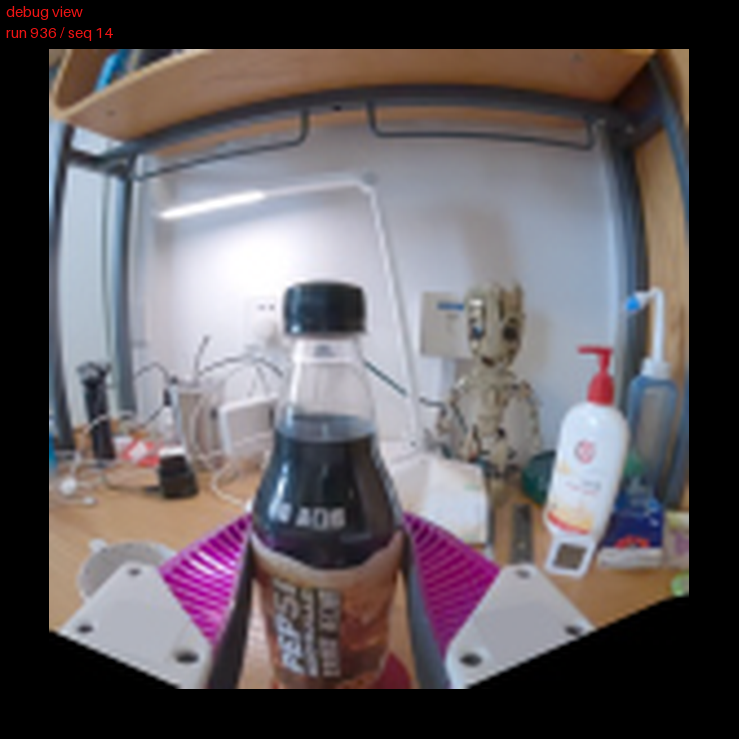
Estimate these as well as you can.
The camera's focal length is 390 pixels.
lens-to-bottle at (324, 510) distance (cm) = 10.5
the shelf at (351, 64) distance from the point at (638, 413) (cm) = 55.2
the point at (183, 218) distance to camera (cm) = 60.4
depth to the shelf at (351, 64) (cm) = 34.9
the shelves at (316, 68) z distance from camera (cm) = 35.5
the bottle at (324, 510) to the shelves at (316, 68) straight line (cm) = 47.4
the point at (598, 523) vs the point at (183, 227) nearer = point at (598, 523)
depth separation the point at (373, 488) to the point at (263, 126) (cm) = 37.5
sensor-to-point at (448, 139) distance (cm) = 51.1
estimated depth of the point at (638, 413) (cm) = 40.1
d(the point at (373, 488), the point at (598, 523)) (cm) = 33.5
